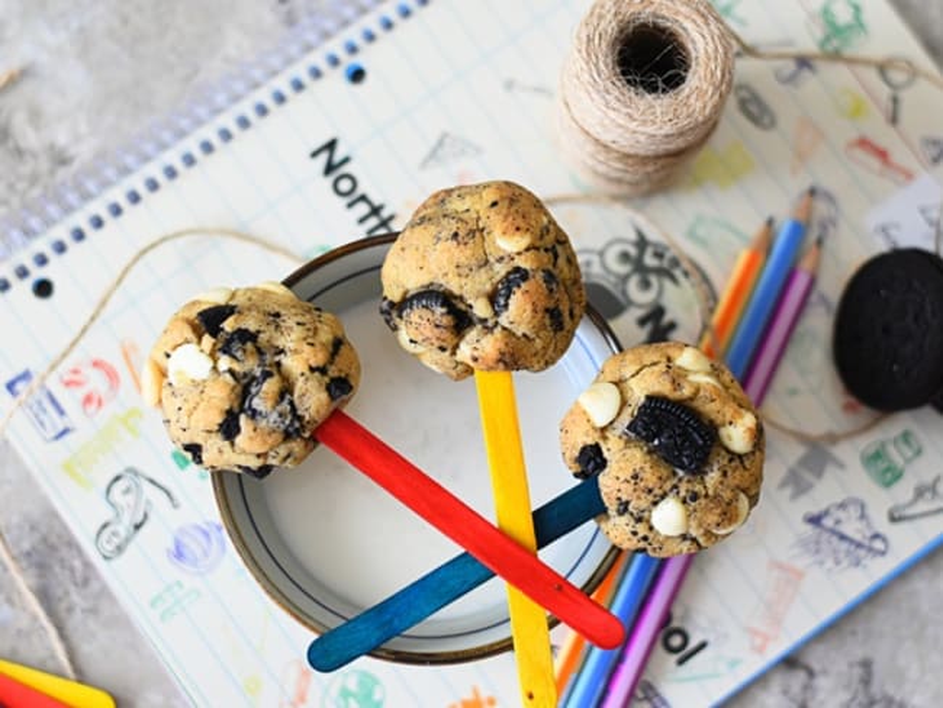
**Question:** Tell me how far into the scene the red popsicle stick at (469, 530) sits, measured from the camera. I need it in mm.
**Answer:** about 404 millimetres

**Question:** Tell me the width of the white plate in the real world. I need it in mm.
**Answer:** about 115 millimetres

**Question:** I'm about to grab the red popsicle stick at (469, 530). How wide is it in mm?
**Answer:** about 9 millimetres

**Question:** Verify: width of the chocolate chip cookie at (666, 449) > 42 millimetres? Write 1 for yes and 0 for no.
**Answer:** 1

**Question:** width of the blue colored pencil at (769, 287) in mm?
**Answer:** about 7 millimetres

